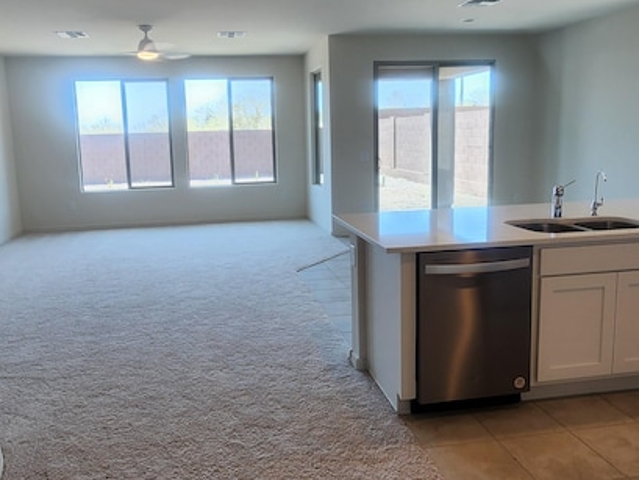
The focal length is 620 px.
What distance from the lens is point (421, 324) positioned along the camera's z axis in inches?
115

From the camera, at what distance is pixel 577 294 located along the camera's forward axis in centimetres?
308

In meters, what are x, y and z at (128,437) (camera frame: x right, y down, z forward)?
(-0.90, 0.92, 2.81)

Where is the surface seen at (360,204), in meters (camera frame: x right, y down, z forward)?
(0.53, -0.47, 8.18)

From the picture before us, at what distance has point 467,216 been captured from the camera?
12.1 ft

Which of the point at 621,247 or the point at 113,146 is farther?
the point at 113,146

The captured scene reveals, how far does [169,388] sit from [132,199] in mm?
6623

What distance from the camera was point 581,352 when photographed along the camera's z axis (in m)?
3.14

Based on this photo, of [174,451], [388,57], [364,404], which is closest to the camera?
[174,451]

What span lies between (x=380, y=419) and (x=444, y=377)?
0.37 meters

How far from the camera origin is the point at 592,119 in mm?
7387

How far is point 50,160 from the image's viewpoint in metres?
9.09

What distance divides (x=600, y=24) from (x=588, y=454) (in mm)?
5914

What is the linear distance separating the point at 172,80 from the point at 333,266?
15.4 feet

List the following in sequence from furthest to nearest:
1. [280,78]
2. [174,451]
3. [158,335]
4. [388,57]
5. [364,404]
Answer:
[280,78], [388,57], [158,335], [364,404], [174,451]

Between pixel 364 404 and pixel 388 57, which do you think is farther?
pixel 388 57

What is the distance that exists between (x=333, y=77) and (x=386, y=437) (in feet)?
19.3

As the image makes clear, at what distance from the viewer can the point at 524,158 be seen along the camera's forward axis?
8.70m

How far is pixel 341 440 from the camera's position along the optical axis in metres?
2.80

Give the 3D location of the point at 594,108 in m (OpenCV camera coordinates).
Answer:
(3.15, -1.51, 7.35)

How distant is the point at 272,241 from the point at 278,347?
394 cm

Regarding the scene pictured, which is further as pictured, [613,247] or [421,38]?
[421,38]

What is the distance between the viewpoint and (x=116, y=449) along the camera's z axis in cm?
270
